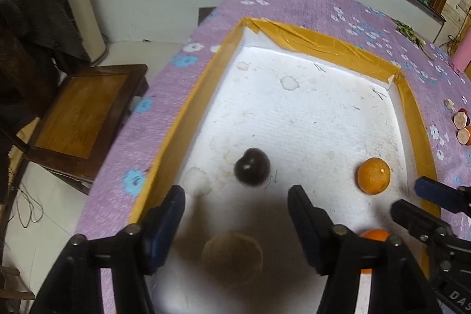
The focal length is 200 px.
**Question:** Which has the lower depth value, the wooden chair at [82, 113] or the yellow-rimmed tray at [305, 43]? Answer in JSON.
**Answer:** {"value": "yellow-rimmed tray"}

